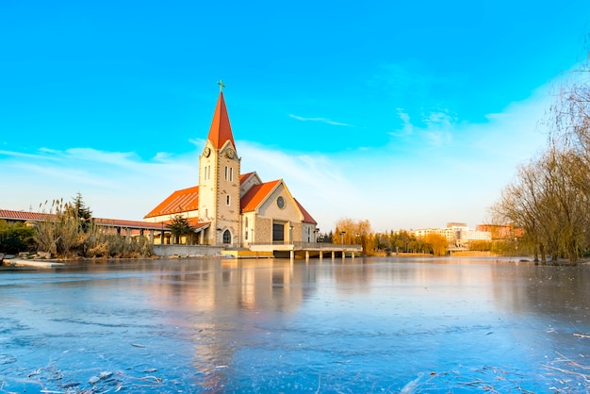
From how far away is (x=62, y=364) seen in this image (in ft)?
14.6

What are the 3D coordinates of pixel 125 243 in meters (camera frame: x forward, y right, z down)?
(38.28, -14.85, 4.10)

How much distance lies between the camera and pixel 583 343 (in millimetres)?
5527

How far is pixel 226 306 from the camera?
343 inches

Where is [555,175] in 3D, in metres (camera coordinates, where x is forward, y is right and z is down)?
(28.11, 16.80, -1.37)

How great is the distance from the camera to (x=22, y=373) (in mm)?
4141

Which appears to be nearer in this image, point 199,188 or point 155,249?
point 155,249

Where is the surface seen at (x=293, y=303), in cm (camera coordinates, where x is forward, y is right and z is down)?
(915, -3, 224)

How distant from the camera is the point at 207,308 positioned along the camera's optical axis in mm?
8430

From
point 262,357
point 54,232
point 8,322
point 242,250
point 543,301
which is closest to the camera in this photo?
point 262,357

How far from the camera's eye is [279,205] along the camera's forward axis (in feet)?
207

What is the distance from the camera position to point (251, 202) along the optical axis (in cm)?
6066

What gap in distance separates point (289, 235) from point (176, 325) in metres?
58.0

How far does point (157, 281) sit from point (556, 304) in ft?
38.5

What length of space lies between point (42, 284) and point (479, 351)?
1277 cm

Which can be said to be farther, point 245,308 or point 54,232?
point 54,232

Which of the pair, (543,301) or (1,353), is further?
(543,301)

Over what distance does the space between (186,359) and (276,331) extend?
5.82 ft

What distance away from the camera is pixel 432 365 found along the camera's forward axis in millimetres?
4492

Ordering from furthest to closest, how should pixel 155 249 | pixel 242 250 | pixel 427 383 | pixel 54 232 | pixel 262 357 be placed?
1. pixel 242 250
2. pixel 155 249
3. pixel 54 232
4. pixel 262 357
5. pixel 427 383

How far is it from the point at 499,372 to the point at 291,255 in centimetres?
4619

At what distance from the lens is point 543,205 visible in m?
30.7

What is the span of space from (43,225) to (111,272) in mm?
15537
